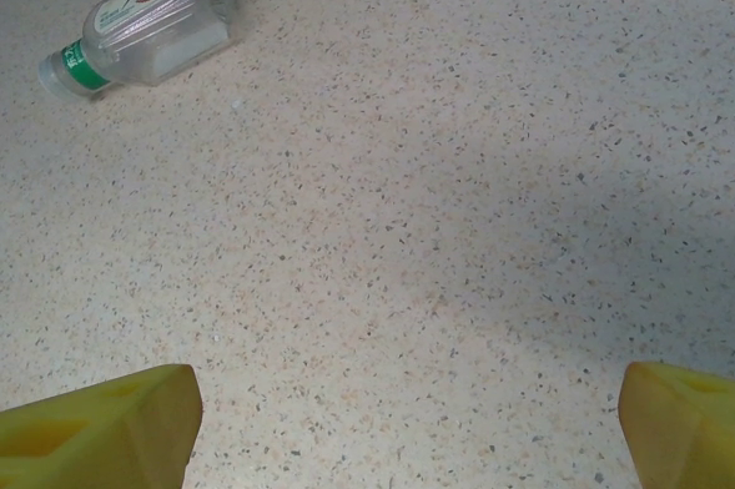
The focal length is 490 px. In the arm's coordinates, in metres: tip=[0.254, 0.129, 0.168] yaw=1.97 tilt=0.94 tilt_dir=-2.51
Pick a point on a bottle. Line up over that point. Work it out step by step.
Bottle: at (170, 20)
Going straight down, the gripper lands at: (508, 416)
Offset right in the image: about -0.213 m
Offset up in the image: about 0.270 m
Image right, in the arm's axes = (cos(yaw), sin(yaw)) = (cos(1.97), sin(1.97)) = (-0.389, 0.921)
Image up, in the arm's axes = (-sin(yaw), cos(yaw)) = (-0.921, -0.389)
Move = offset right * image right + offset up * image up = -0.213 * (-0.389, 0.921) + 0.270 * (-0.921, -0.389) = (-0.166, -0.301) m
Goal = tip + move = (0.254, 0.129) + (-0.166, -0.301) = (0.088, -0.172) m
Length of the move = sqrt((-0.166)^2 + (-0.301)^2) = 0.344 m
Lined up to begin with (within 0.02 m)? 0.344 >= 0.02, so no
